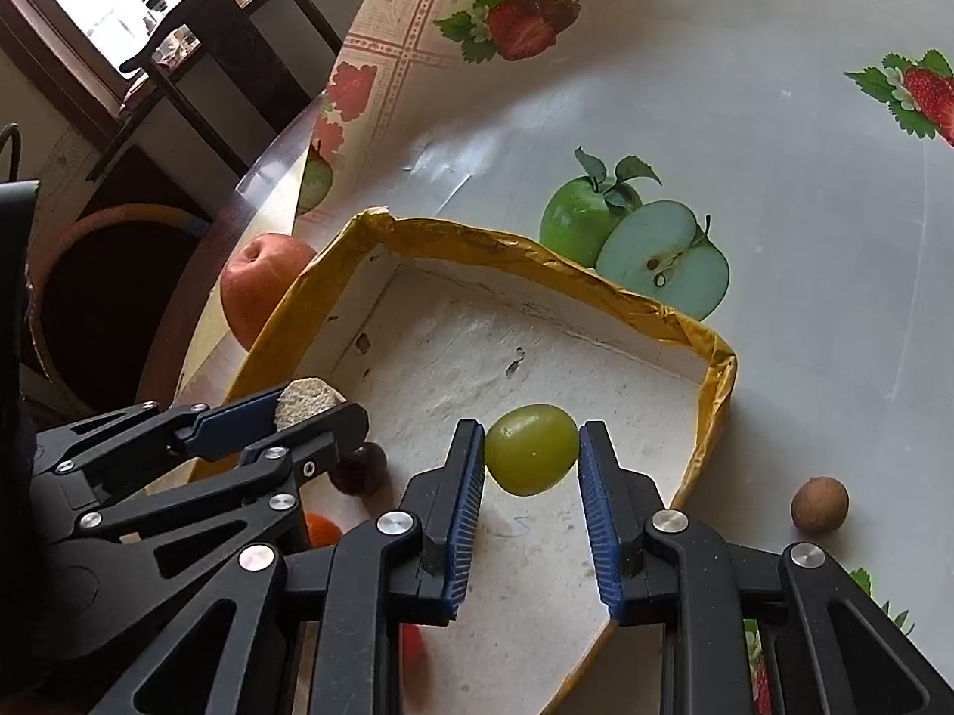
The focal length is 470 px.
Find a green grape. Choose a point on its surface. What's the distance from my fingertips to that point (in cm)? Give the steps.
Where the fingertips would meet: pixel (531, 442), depth ≈ 12.9 cm
Green grape: pixel (534, 441), depth ≈ 11.8 cm
Ahead = object depth − fingertip depth = 11.8 − 12.9 = -1.1 cm
Right of the fingertips ≈ 0.1 cm
Down from the fingertips ≈ -0.4 cm
Distance = √(ahead² + right² + down²) = √((-1.1)² + 0.1² + (-0.4)²) = 1.2 cm
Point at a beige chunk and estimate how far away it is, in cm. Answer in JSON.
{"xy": [308, 396], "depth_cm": 16.7}
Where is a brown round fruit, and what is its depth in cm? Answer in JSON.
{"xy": [819, 506], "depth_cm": 12.2}
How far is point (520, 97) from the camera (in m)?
0.248
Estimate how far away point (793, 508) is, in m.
0.131
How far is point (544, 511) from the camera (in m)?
0.170
